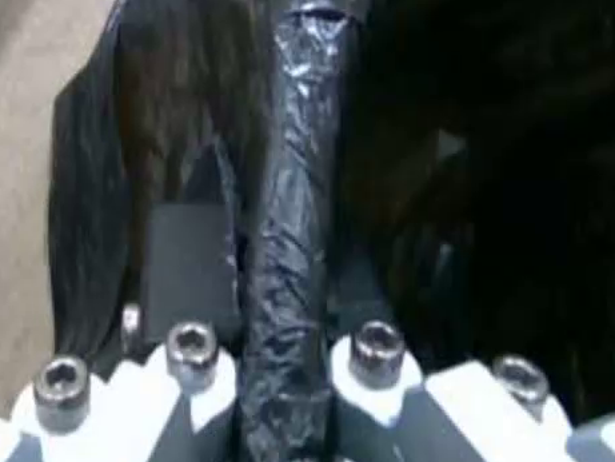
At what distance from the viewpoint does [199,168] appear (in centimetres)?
12.8

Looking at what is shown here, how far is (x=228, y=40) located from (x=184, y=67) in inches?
0.61

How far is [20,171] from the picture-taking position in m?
0.55

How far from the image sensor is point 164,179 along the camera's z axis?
0.453 ft

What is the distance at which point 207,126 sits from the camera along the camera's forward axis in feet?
0.42

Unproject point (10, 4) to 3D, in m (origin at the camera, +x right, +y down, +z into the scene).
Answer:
(-0.313, -0.179, 0.636)

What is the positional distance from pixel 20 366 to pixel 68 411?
0.43 metres

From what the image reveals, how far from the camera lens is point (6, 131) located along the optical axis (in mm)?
564

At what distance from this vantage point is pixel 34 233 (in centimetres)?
52.1

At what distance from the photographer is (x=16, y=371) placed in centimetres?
46.5

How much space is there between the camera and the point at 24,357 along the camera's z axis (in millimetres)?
471

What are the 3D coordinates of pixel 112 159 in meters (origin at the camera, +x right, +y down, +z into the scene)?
(-0.049, -0.013, 0.157)

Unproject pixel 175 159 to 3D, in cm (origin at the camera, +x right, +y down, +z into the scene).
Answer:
(-2.8, -1.1, 13.6)

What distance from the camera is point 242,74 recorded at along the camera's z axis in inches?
4.76
